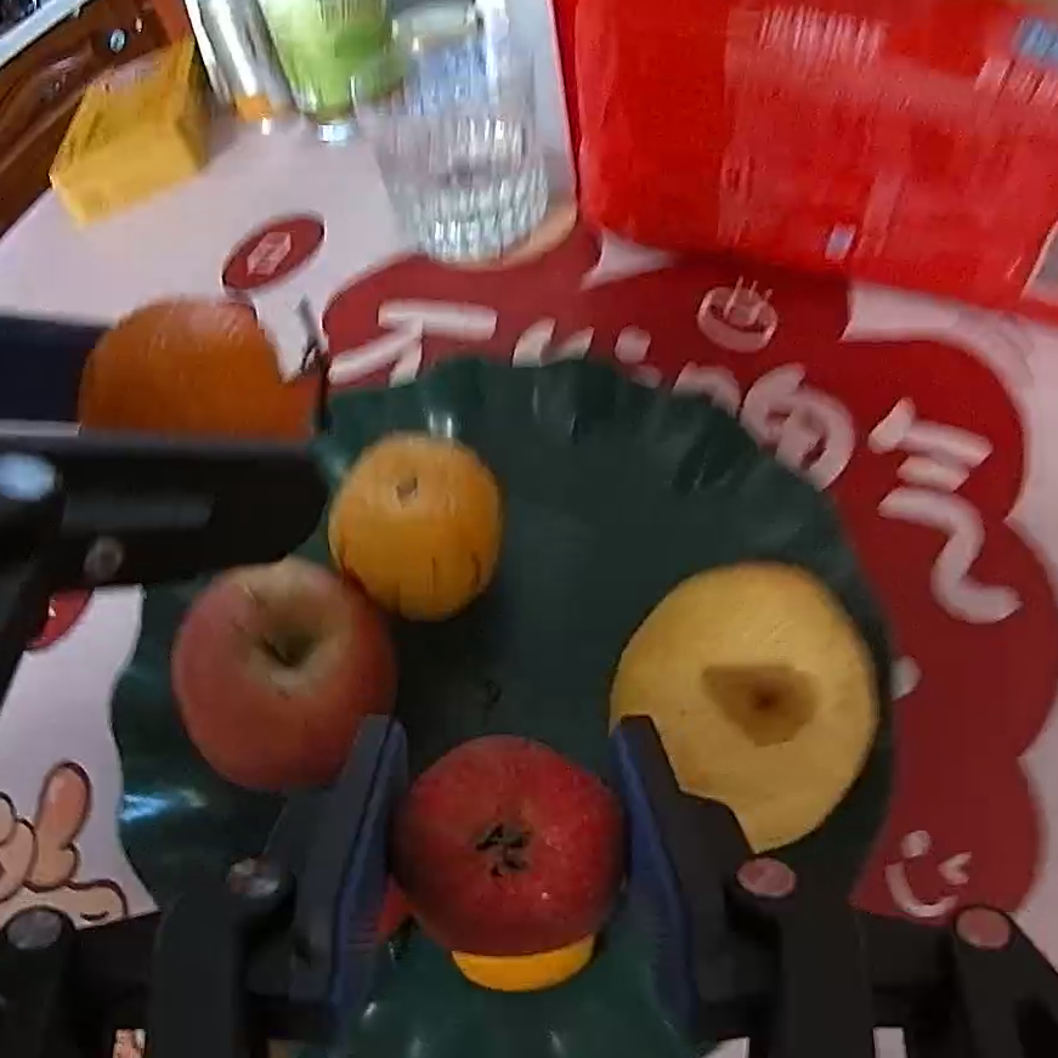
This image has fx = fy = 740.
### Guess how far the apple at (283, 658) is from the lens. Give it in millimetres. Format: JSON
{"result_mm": 184}

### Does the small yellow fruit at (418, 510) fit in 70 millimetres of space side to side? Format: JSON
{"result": true}

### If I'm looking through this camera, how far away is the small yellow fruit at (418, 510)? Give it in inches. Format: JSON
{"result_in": 7.9}

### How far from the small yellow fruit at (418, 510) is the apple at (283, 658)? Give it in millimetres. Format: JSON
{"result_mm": 54}

